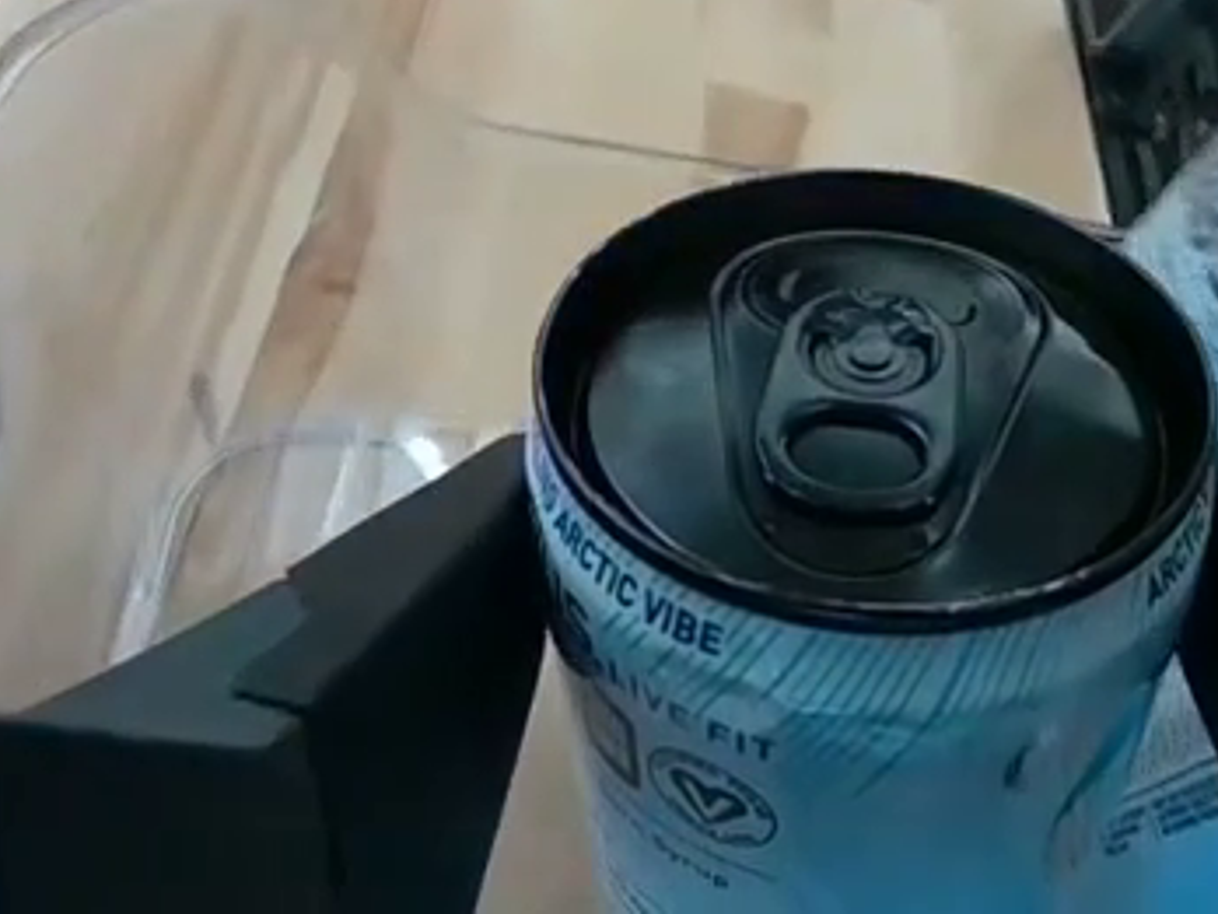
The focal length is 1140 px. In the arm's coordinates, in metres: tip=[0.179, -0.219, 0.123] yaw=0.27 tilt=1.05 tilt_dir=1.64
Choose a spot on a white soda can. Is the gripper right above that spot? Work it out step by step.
White soda can: at (862, 411)
Going straight down, the gripper lands at: (872, 492)
Gap right in the image ≈ -0.009 m
Gap up in the image ≈ -0.005 m, after correcting for the viewing angle (in raw pixels, the point is above the landing spot)
Image right, in the arm's axes = (cos(yaw), sin(yaw)) = (cos(0.27), sin(0.27)) = (0.964, 0.267)
Image up, in the arm's axes = (-sin(yaw), cos(yaw)) = (-0.267, 0.964)
Move = gap right * image right + gap up * image up = -0.009 * (0.964, 0.267) + (-0.005) * (-0.267, 0.964) = (-0.007, -0.007) m
Target = tip + move = (0.179, -0.219) + (-0.007, -0.007) = (0.172, -0.226) m
Length of the move = sqrt((-0.007)^2 + (-0.007)^2) = 0.010 m
Lined up (within 0.02 m)? 0.010 < 0.02, so yes
